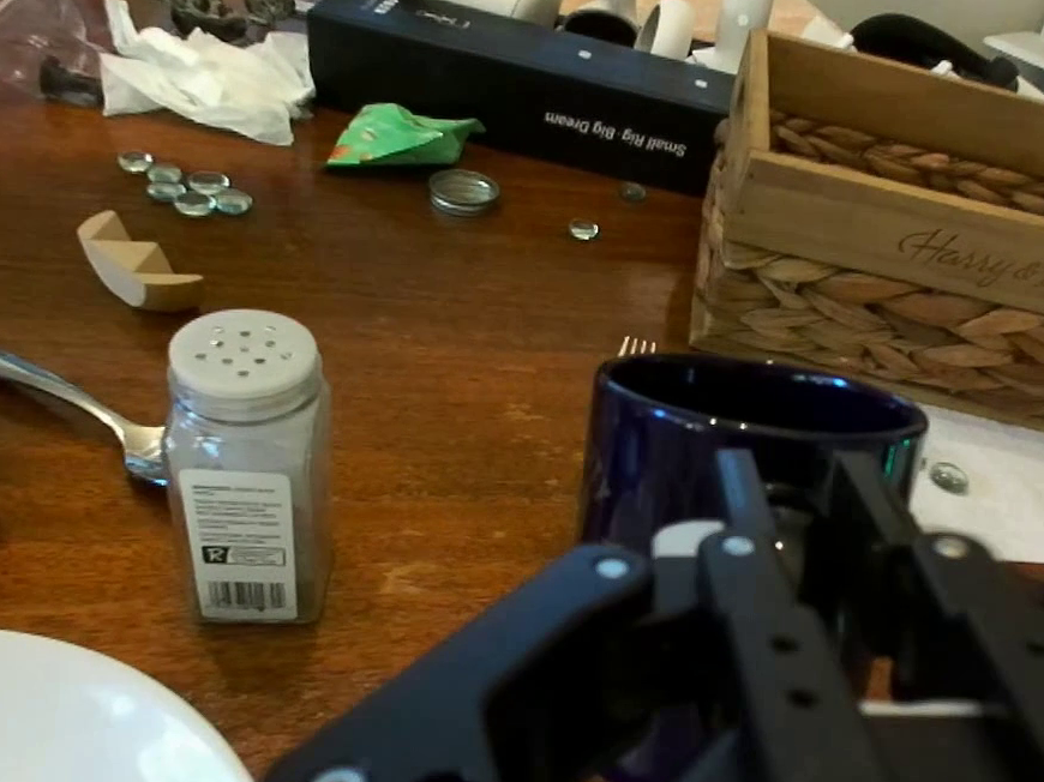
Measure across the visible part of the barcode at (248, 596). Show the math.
Physical size ≈ 2.4 cm
Opposite edges: (209, 596), (286, 596)
Apparent size = 286 - 209 = 77 px
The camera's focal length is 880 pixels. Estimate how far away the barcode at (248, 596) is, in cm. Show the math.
Depth = focal length * physical size / apparent size = 880 * 2.4 / 77 = 27.4 cm
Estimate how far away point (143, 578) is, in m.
0.313
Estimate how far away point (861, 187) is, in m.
0.412
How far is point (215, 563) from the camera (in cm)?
28.1
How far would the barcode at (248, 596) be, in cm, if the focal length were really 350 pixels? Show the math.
Depth = focal length * physical size / apparent size = 350 * 2.4 / 77 = 10.9 cm
